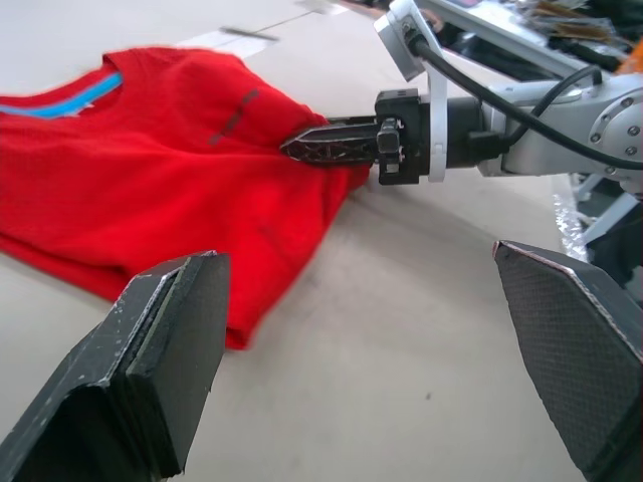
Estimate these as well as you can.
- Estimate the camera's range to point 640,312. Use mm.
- about 63 millimetres
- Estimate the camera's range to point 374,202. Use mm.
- about 265 millimetres
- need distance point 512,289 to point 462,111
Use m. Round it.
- about 0.18 metres
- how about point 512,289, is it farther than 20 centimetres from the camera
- no
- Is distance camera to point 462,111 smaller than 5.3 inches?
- no
